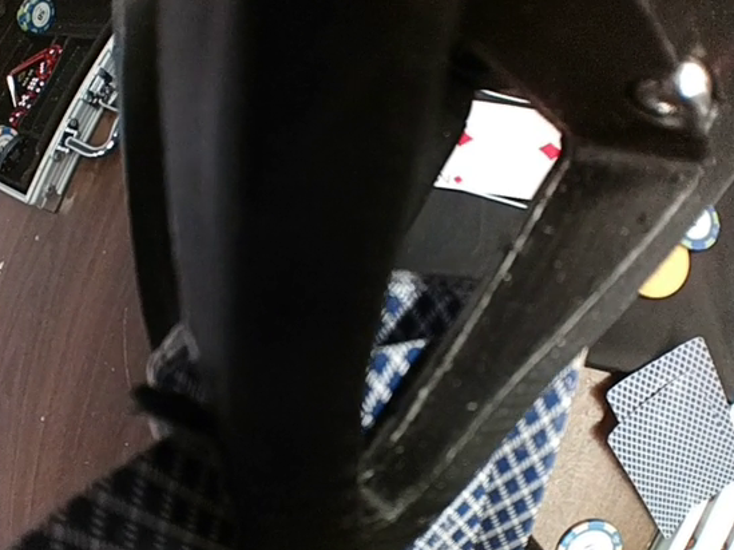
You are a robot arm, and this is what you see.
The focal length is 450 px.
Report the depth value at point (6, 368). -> Approximately 28.6 cm
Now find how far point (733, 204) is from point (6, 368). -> Approximately 54.5 cm
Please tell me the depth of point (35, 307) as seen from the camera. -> Approximately 28.9 cm
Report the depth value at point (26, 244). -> Approximately 30.2 cm
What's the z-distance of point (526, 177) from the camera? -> Approximately 23.9 cm
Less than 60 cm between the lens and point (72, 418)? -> Yes
